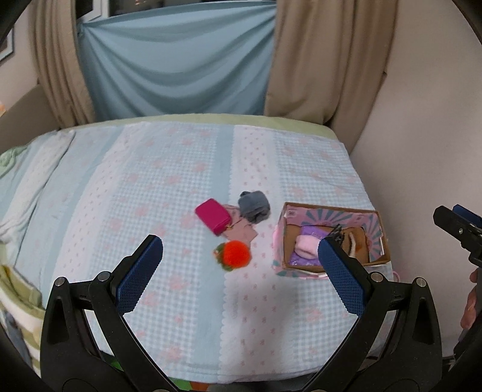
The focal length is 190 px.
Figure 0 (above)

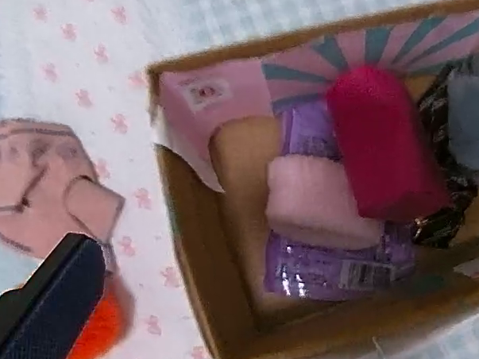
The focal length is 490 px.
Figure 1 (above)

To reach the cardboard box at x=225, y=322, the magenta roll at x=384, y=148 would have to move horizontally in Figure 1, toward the left.
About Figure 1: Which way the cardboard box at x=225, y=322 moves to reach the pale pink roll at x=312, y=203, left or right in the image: right.
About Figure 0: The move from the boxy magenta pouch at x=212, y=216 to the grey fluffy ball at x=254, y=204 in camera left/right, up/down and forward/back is 0.115 m right, 0.034 m up and 0.004 m forward.
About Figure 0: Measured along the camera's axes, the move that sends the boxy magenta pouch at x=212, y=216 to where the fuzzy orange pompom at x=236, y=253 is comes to 0.068 m right, 0.086 m down and 0.054 m back.
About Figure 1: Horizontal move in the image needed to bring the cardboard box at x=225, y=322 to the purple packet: right.
